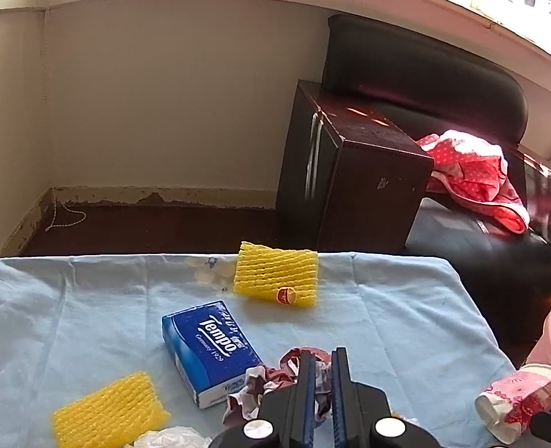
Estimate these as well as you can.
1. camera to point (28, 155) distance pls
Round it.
105 cm
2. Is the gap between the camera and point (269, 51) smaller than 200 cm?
yes
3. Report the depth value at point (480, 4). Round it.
109 cm
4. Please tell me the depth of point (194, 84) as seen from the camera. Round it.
115 cm
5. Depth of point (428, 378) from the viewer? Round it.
26 cm
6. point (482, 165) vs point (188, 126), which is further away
point (188, 126)
